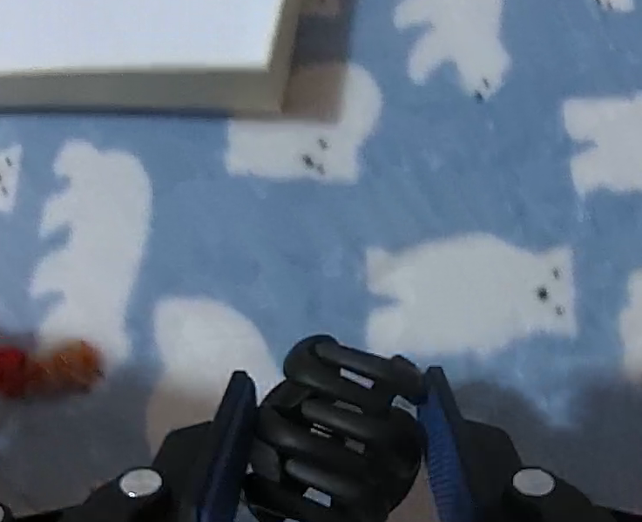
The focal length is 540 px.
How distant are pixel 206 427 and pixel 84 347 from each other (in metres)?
0.112

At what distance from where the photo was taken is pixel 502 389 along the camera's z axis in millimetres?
172

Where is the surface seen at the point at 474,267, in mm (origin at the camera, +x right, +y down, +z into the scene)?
(53, 2, 182)

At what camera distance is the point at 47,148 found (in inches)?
8.10

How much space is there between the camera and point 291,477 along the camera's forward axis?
0.103 metres

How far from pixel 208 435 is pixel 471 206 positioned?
13.1cm

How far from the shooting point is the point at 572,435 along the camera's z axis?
6.52 inches

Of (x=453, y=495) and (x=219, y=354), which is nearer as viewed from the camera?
(x=453, y=495)

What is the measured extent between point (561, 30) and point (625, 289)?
0.113 metres

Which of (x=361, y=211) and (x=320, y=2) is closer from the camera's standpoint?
(x=361, y=211)

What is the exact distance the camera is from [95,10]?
0.720 ft

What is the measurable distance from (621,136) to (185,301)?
0.592ft

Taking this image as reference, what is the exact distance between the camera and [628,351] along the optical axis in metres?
0.169

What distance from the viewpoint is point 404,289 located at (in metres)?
0.182

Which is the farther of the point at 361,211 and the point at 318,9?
the point at 318,9

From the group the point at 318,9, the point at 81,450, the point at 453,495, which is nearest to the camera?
the point at 453,495

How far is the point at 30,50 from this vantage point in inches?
8.59

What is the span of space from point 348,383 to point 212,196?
0.108 m

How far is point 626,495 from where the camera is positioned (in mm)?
158

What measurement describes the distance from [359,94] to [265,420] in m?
0.137

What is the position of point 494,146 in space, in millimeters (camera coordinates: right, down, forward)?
(65, -43, 191)

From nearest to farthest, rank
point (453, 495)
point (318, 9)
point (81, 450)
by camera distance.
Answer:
point (453, 495)
point (81, 450)
point (318, 9)

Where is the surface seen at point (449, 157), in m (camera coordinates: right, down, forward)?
(0.047, -0.038, 0.191)
